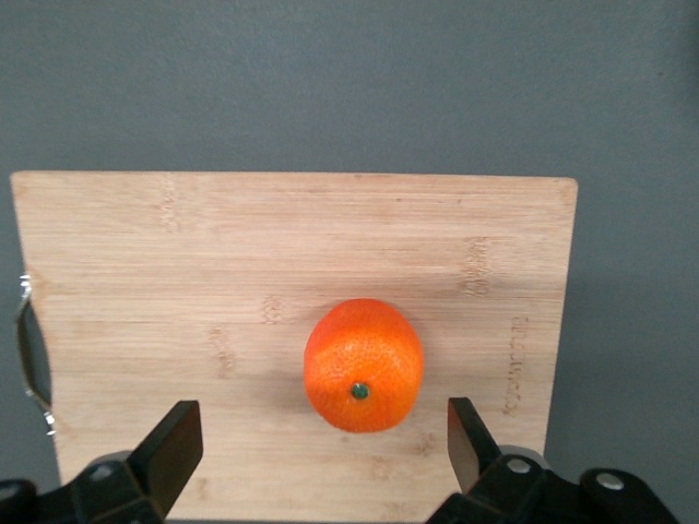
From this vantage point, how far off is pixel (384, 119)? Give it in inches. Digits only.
9.9
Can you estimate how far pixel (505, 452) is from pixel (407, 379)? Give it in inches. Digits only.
3.0
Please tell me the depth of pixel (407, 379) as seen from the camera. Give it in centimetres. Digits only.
21.2
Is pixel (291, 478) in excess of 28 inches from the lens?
No
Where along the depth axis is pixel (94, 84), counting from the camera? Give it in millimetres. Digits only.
246
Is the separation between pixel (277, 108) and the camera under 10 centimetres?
No
